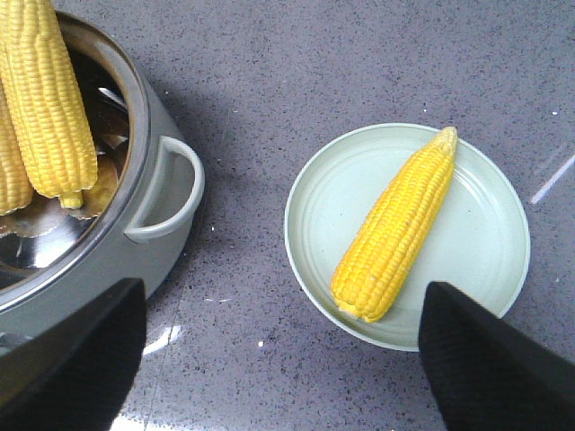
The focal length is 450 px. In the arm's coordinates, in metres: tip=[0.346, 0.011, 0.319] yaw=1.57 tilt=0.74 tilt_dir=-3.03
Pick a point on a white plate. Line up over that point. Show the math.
White plate: pixel (476, 247)
Spot straight below the gripper: (312, 352)
Error right in the picture ~ 0.140 m
Error up in the picture ~ 0.086 m
Picture right, in the arm's axes = (cos(yaw), sin(yaw)) = (cos(1.57), sin(1.57)) = (0.001, 1.000)
Picture up, in the arm's axes = (-sin(yaw), cos(yaw)) = (-1.000, 0.001)
Move = error right * picture right + error up * picture up = 0.140 * (0.001, 1.000) + 0.086 * (-1.000, 0.001) = (-0.086, 0.140) m
Goal = tip + move = (0.346, 0.011) + (-0.086, 0.140) = (0.260, 0.151) m
Distance to move = sqrt((-0.086)**2 + 0.140**2) = 0.164 m
Lined up before the move (within 0.02 m)? 0.164 >= 0.02, so no
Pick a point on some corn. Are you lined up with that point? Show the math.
Corn: pixel (372, 271)
Spot straight below the gripper: (312, 352)
Error right in the picture ~ 0.047 m
Error up in the picture ~ 0.056 m
Picture right, in the arm's axes = (cos(yaw), sin(yaw)) = (cos(1.57), sin(1.57)) = (0.001, 1.000)
Picture up, in the arm's axes = (-sin(yaw), cos(yaw)) = (-1.000, 0.001)
Move = error right * picture right + error up * picture up = 0.047 * (0.001, 1.000) + 0.056 * (-1.000, 0.001) = (-0.056, 0.047) m
Goal = tip + move = (0.346, 0.011) + (-0.056, 0.047) = (0.290, 0.058) m
Distance to move = sqrt((-0.056)**2 + 0.047**2) = 0.073 m
Lined up (within 0.02 m)? 0.073 >= 0.02, so no
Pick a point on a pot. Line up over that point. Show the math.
Pot: pixel (135, 240)
Spot straight below the gripper: (312, 352)
Error right in the picture ~ -0.110 m
Error up in the picture ~ 0.063 m
Picture right, in the arm's axes = (cos(yaw), sin(yaw)) = (cos(1.57), sin(1.57)) = (0.001, 1.000)
Picture up, in the arm's axes = (-sin(yaw), cos(yaw)) = (-1.000, 0.001)
Move = error right * picture right + error up * picture up = -0.110 * (0.001, 1.000) + 0.063 * (-1.000, 0.001) = (-0.063, -0.110) m
Goal = tip + move = (0.346, 0.011) + (-0.063, -0.110) = (0.283, -0.099) m
Distance to move = sqrt((-0.063)**2 + (-0.110)**2) = 0.127 m
Lined up before the move (within 0.02 m)? 0.127 >= 0.02, so no
